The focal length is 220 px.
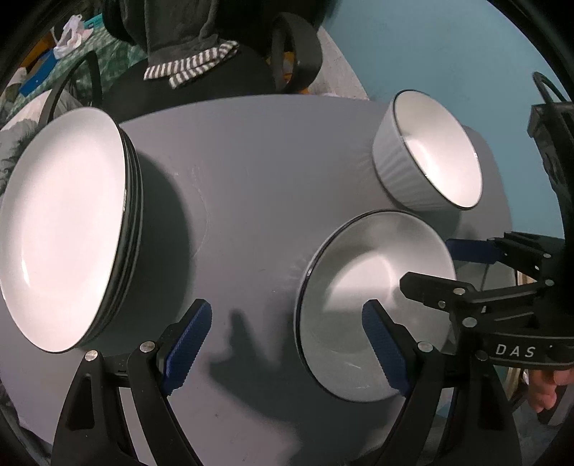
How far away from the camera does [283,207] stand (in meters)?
0.159

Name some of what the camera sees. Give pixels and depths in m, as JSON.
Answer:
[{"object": "bowl", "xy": [349, 304], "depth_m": 0.153}]

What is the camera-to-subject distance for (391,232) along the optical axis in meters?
0.131

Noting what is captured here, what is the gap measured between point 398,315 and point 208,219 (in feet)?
0.519

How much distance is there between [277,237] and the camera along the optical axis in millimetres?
156

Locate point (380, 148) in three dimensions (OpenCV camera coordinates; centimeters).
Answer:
(7.4, -7.3, 15.1)

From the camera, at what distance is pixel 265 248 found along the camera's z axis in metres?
0.153

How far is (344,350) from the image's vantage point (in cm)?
14.6

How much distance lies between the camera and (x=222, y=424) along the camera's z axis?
0.421 ft

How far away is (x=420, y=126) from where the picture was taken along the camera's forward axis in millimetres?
161

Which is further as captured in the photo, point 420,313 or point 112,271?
point 420,313

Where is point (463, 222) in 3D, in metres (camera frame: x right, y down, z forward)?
(0.214, -0.023, 0.201)

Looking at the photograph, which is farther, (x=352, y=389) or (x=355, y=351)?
(x=355, y=351)

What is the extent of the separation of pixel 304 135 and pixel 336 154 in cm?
3.1

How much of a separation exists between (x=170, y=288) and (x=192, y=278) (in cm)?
1.8

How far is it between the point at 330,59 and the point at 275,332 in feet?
3.042

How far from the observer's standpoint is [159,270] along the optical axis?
13.7 cm

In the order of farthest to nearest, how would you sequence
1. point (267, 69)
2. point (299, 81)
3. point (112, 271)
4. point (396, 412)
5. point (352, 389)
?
point (267, 69) > point (299, 81) > point (396, 412) > point (352, 389) > point (112, 271)
